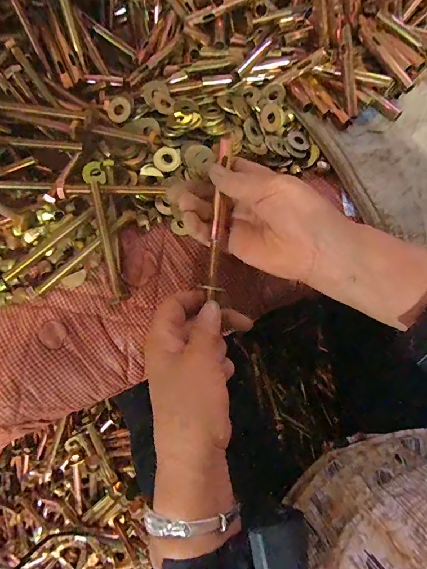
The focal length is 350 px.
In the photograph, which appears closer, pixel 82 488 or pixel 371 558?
pixel 371 558

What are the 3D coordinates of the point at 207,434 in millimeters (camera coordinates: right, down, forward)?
(-4, 92, 219)

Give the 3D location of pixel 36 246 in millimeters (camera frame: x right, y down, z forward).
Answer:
(-162, -35, 325)

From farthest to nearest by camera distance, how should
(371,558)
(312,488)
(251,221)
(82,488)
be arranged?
(82,488), (312,488), (251,221), (371,558)

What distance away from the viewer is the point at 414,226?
33.3 centimetres

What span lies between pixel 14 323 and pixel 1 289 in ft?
0.11

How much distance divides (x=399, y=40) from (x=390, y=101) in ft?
0.21

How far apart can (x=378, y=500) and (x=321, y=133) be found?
31.5 centimetres

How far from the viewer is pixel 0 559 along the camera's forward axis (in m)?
0.66

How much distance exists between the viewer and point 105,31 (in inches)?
14.90

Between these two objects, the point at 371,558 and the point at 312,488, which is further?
the point at 312,488

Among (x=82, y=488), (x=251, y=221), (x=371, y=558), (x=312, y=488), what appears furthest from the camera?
(x=82, y=488)

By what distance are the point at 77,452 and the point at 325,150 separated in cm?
54.1

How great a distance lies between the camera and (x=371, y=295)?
0.836ft

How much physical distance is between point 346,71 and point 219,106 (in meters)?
0.13

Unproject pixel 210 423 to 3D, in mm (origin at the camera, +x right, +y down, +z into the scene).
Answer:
(-2, 87, 222)

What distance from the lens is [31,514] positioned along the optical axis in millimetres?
625

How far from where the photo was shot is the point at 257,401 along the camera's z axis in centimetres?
45.1

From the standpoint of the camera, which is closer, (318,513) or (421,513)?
(421,513)

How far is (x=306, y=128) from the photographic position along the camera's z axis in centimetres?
36.0

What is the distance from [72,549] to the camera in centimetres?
60.1

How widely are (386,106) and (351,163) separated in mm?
78

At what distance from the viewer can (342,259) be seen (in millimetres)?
247
